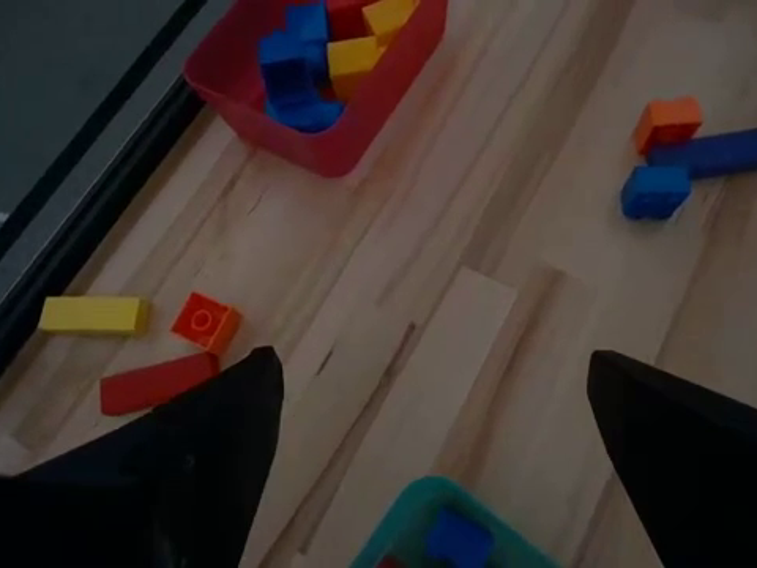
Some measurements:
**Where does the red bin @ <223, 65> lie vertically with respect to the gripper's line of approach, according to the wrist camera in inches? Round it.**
3 up

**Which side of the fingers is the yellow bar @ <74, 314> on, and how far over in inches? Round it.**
9 left

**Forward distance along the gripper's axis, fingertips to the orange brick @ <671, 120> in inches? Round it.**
10

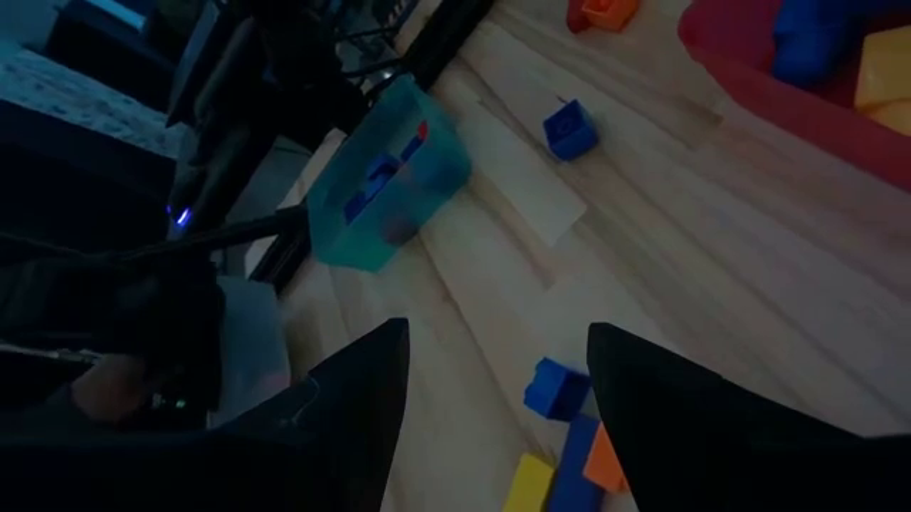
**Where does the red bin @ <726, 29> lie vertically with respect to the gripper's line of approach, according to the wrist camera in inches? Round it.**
3 up

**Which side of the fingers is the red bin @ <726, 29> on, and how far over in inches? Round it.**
6 right

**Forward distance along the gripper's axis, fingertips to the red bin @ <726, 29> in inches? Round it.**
8

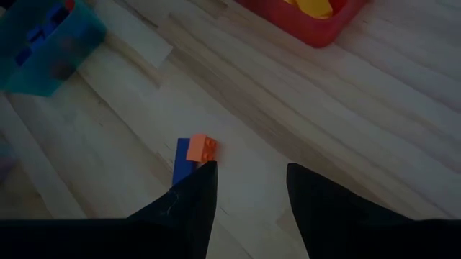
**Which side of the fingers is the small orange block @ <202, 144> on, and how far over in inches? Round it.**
2 left

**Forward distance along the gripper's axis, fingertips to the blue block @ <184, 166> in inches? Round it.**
6

